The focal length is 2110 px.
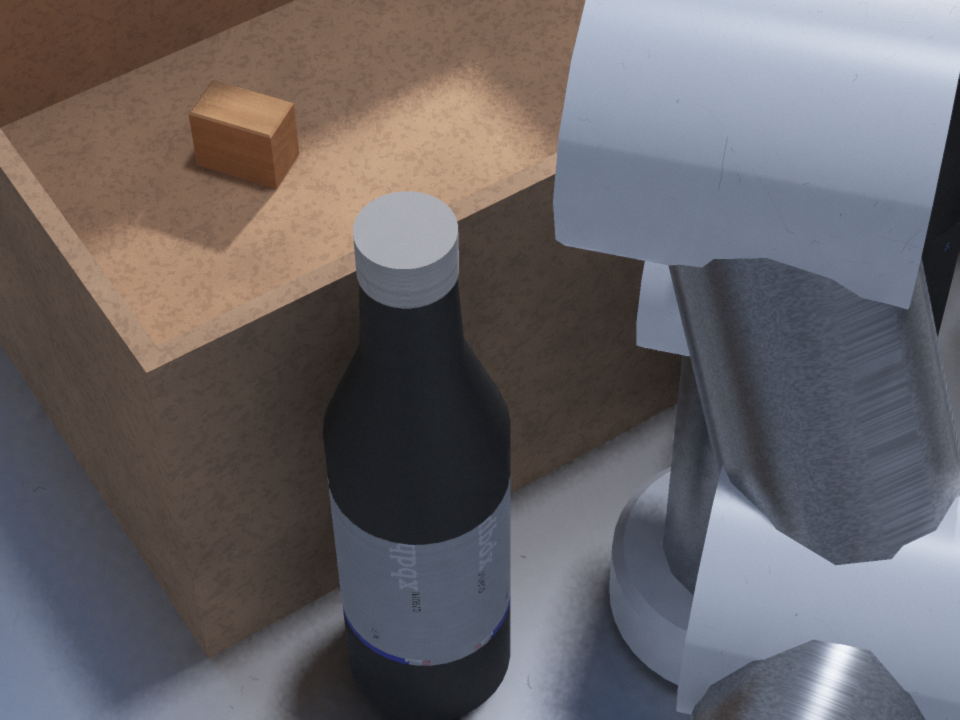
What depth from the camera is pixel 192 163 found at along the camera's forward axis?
36.79 inches

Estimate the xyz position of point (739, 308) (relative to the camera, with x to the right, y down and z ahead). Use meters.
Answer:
(0.053, -0.010, 0.430)

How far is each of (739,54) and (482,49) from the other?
0.579 metres

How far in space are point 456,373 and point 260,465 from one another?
0.352 feet

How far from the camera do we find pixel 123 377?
2.236 ft

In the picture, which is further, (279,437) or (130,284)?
(130,284)

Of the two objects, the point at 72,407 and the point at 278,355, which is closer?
the point at 278,355

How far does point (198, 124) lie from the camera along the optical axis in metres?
0.911

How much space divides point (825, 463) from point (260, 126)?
0.509 meters

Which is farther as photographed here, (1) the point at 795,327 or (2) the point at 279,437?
(2) the point at 279,437

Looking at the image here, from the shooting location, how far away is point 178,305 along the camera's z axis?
0.883m

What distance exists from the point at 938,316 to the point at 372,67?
0.327 metres

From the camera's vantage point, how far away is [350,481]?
66.0 centimetres

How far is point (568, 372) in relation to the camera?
78.8cm

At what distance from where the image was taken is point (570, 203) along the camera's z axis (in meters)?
0.423

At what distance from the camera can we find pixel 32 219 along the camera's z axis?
695 millimetres

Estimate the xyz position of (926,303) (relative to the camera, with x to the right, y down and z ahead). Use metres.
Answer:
(0.094, -0.012, 0.444)

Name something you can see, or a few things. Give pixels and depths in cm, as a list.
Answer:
- block (244, 134): 90.3 cm
